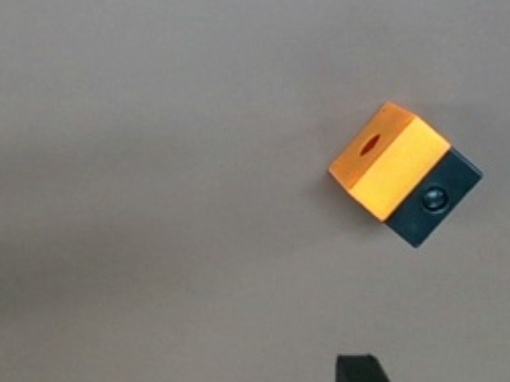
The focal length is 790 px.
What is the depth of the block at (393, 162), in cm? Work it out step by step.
True size ≈ 8.7 cm
Edges: (359, 132), (448, 212)
Size in pixels = sqrt((448 - 359)^2 + (212 - 132)^2) = 120 px
Depth = focal length * true size / size in pixels = 790 * 8.7 / 120 = 57.3 cm
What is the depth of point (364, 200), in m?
0.545
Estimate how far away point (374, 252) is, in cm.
62.5
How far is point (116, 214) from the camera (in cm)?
62.5
